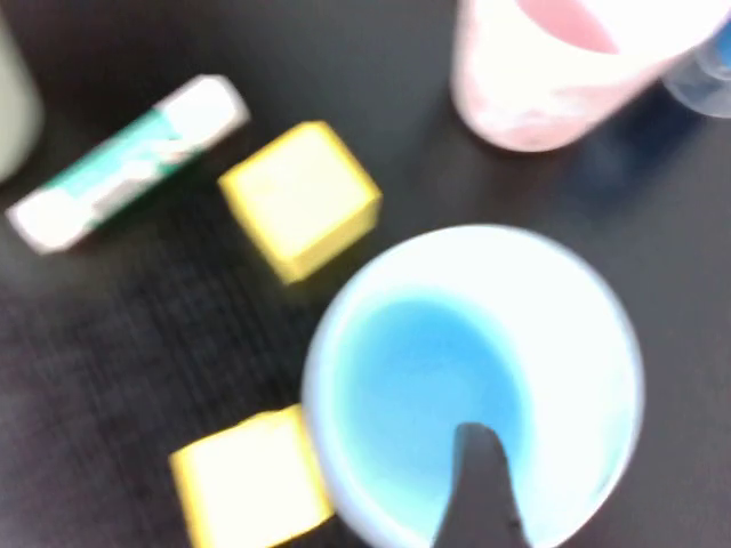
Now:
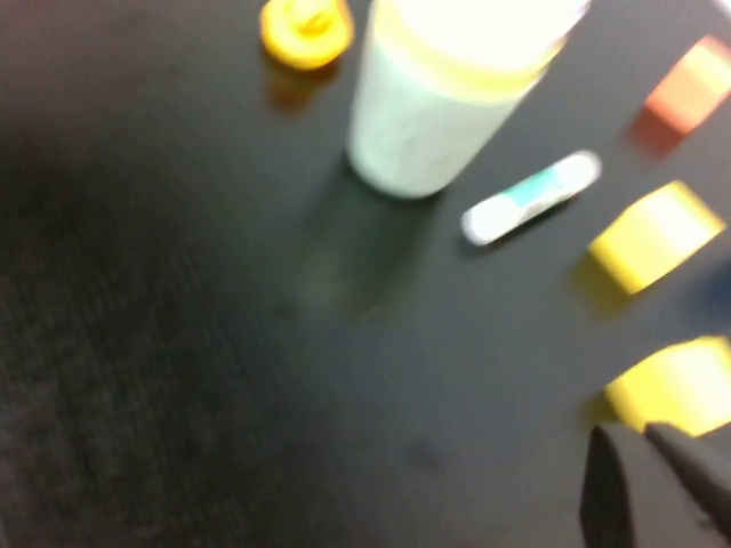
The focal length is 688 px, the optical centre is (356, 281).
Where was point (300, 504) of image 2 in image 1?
out of view
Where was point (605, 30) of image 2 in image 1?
out of view
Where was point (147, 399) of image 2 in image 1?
out of view
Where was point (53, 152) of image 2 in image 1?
out of view
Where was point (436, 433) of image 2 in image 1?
out of view
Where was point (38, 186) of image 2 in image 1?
out of view
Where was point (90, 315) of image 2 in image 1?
out of view
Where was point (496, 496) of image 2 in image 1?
out of view
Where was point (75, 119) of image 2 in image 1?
out of view
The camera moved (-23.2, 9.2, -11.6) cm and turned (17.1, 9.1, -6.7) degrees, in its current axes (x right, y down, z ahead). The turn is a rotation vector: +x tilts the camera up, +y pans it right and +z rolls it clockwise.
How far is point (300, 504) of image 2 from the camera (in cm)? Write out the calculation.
Same point in image 1: out of view, so can't triangulate
Depth: about 25.9 cm
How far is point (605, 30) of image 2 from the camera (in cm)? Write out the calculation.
Same point in image 1: out of view, so can't triangulate
Depth: about 45.7 cm
